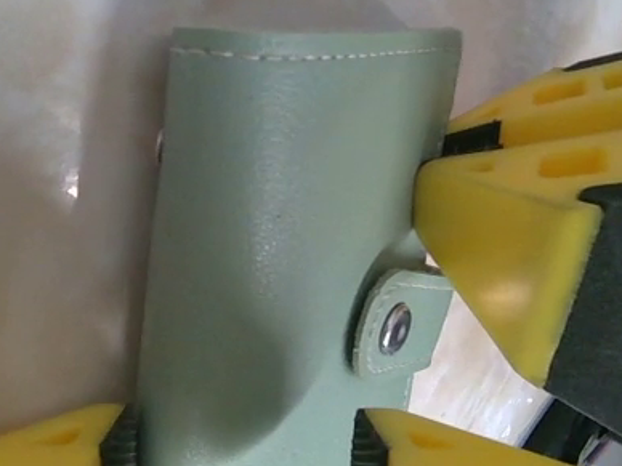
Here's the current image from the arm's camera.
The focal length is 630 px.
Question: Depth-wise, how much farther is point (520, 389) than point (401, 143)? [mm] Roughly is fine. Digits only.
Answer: 174

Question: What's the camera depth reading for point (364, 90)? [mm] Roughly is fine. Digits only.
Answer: 89

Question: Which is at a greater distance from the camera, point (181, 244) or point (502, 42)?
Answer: point (502, 42)

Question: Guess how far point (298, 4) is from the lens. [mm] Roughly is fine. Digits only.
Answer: 98

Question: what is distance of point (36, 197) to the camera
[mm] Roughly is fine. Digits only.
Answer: 74

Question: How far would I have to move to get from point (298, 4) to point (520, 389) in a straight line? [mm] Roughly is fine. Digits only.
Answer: 225

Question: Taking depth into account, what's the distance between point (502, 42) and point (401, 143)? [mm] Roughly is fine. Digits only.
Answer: 71

